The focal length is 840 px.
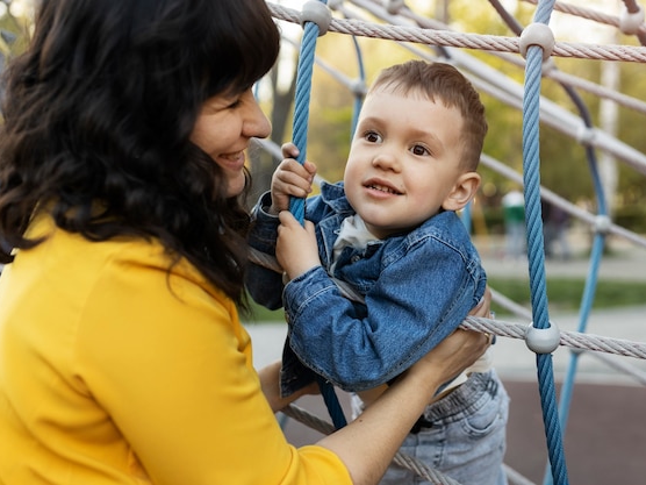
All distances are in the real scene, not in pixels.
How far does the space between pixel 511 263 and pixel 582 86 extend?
31.1 ft

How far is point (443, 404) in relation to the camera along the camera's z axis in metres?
1.37

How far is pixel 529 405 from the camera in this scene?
14.6ft

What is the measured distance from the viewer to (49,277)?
0.85 m

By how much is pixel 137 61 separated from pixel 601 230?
1709 mm

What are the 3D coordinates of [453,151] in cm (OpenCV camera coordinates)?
(19, -13, 124)

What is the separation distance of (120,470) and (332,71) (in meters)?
1.92

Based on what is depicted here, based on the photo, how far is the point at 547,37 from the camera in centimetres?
113

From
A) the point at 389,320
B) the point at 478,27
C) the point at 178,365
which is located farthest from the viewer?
the point at 478,27

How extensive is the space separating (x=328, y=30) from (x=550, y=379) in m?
0.59

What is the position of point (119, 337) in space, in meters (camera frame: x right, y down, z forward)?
(-0.20, 0.09, 0.81)

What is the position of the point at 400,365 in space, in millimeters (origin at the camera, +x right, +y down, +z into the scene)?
(102, 163, 1105)

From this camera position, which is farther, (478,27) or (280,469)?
(478,27)

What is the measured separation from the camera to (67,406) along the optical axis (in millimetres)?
844

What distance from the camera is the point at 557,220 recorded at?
39.4 ft

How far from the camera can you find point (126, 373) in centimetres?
82

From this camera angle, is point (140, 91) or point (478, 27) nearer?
point (140, 91)

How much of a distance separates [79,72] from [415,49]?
171cm

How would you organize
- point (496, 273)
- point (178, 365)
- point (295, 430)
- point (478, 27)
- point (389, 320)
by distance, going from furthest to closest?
point (478, 27) > point (496, 273) > point (295, 430) > point (389, 320) > point (178, 365)

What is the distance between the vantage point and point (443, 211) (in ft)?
4.21

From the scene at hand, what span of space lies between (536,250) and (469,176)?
219 mm

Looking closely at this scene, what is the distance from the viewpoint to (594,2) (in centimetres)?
1230

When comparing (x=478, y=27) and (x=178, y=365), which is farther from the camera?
(x=478, y=27)
